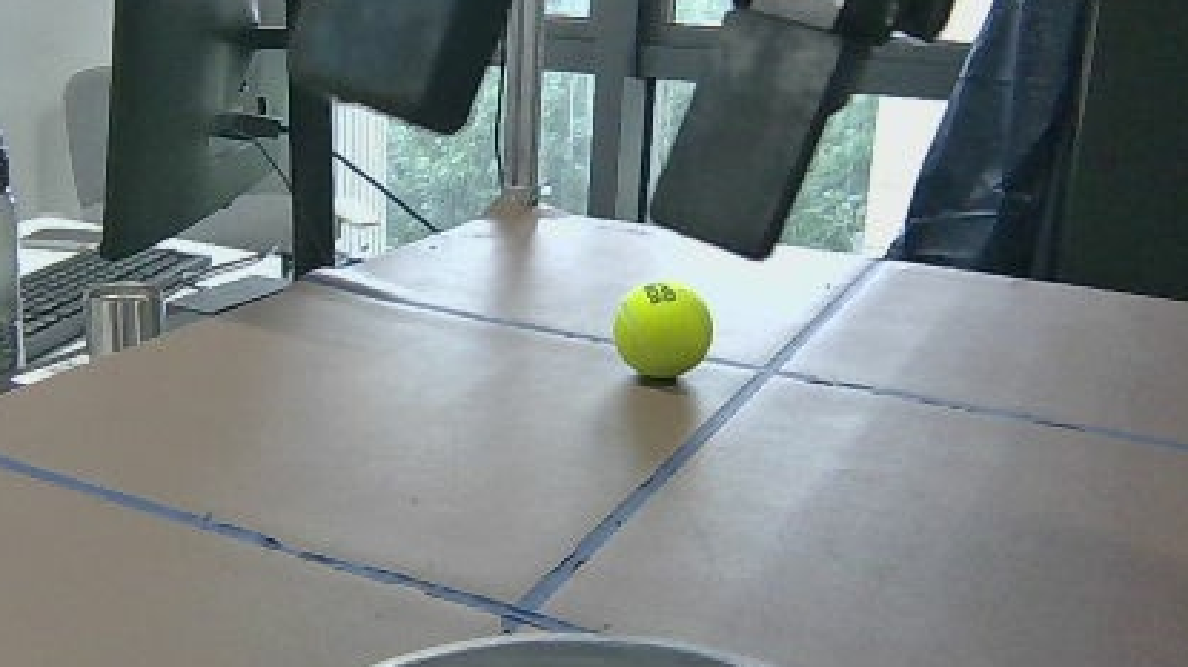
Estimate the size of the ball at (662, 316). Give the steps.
Actual span ≈ 6.5 cm
Opposite edges: (662, 281), (662, 379)
Span in pixels = 379 − 281 = 98 px
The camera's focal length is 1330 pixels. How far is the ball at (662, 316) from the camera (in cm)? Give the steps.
Distance from the camera = focal length × actual span / span in pixels = 1330 × 6.5 / 98 = 88.2 cm
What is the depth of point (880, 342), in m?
1.023
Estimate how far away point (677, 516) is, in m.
0.700
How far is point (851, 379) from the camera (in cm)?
93.5
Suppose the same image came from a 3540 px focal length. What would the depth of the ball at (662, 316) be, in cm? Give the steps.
Distance from the camera = focal length × actual span / span in pixels = 3540 × 6.5 / 98 = 234.8 cm
